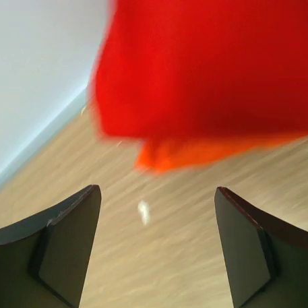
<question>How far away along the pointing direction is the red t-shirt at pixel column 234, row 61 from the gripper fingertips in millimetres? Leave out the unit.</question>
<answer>88</answer>
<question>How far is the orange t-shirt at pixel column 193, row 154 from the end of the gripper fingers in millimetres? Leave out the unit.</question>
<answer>71</answer>
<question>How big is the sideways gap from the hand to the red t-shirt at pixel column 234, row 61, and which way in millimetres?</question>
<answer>right by 53</answer>
